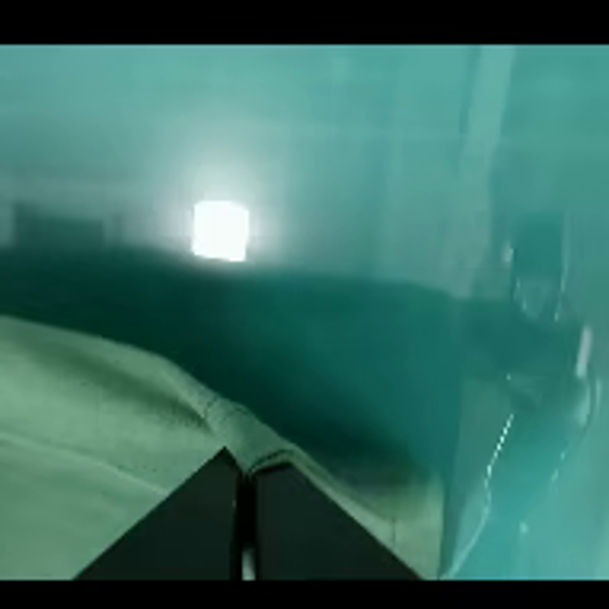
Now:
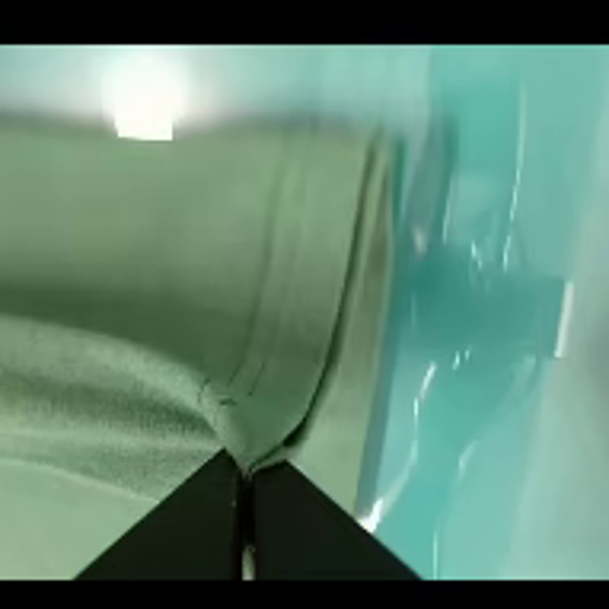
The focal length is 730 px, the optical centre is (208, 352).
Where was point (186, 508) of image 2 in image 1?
on the gripper
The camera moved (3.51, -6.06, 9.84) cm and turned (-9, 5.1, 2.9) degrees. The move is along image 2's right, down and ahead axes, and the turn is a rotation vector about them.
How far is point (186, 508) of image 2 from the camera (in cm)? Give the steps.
Match in image 1: it moves with the camera, so can't triangulate
Estimated depth ≈ 12.8 cm
